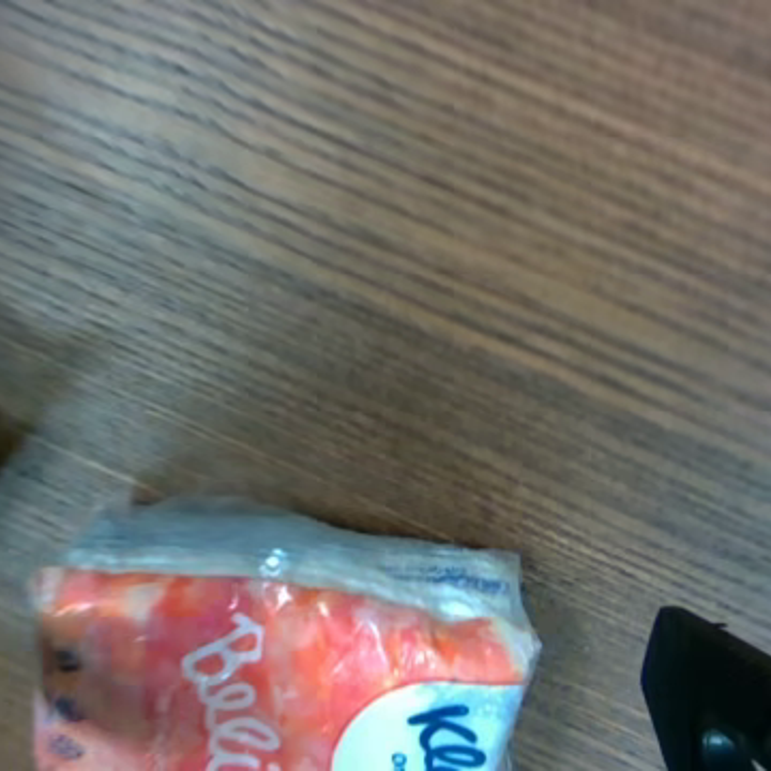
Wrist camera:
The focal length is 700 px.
Prompt: how much up/down does the arm need to go, in the gripper frame, to face the red-orange plastic packet straight on
Report lengths in cm.
Response: 0.3 down

Prompt: In which direction and by how much should the end effector translate sideways to align with the red-orange plastic packet (cm)?
Response: 0.5 left

Prompt: Report the depth value at the red-orange plastic packet. Report lengths in cm. Just the number.
Response: 9.8

